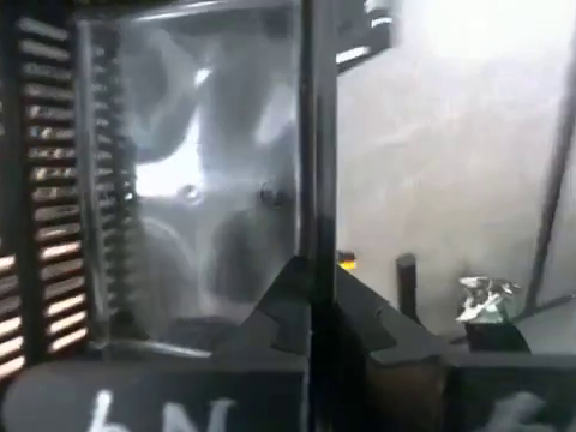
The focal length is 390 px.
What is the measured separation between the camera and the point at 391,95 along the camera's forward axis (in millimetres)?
731

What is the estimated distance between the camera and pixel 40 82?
169mm

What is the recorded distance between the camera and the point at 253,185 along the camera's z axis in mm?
176

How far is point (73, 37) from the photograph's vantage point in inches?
7.21

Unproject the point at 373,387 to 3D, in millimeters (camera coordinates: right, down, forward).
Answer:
(12, 24, 55)

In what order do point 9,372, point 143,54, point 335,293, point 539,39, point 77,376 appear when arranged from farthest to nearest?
1. point 539,39
2. point 143,54
3. point 9,372
4. point 335,293
5. point 77,376

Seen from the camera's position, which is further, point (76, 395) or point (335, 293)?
point (335, 293)

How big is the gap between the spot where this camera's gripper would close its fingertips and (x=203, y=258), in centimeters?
9.0

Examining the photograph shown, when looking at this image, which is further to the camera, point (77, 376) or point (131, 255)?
point (131, 255)

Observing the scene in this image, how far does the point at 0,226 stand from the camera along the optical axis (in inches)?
5.89

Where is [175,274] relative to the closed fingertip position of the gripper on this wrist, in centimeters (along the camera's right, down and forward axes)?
(-6.1, 1.0, 8.2)

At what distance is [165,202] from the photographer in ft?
0.621

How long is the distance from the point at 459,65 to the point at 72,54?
70.4 cm

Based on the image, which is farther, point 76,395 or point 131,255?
point 131,255

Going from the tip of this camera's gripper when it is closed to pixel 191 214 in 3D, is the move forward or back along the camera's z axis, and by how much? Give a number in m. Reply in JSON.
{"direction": "forward", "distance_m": 0.077}

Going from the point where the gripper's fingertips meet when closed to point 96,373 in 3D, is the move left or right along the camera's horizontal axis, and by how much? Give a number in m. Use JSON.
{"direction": "left", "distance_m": 0.021}

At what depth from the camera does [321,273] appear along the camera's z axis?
0.295ft

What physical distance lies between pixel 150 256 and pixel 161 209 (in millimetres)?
25

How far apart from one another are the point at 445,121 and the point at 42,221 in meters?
0.775

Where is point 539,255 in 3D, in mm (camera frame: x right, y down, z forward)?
(684, 107, 1092)

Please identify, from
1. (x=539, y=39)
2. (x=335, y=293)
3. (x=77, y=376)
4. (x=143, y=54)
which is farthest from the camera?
(x=539, y=39)

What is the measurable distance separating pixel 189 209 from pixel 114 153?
0.048m

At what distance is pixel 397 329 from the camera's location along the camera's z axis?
68 mm

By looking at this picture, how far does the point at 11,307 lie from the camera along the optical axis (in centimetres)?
15.1

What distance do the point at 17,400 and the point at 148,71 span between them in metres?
0.177

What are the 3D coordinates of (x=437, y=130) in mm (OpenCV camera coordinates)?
(299, -173, 799)

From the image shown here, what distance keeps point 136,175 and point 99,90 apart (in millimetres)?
46
